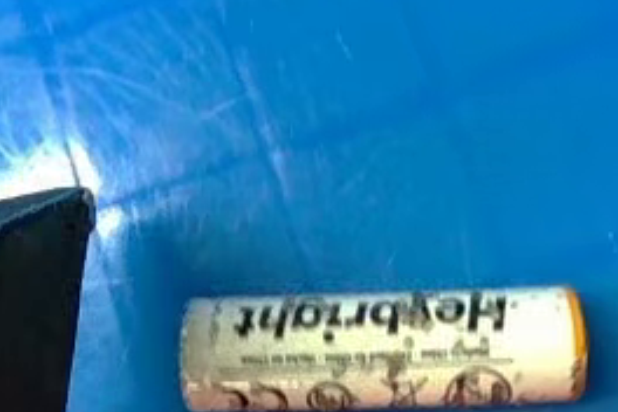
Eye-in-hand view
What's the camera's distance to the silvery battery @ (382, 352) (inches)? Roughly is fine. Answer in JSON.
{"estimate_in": 4}
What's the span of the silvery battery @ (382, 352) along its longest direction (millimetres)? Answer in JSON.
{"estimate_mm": 46}
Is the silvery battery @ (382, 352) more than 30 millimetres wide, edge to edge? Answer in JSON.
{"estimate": false}
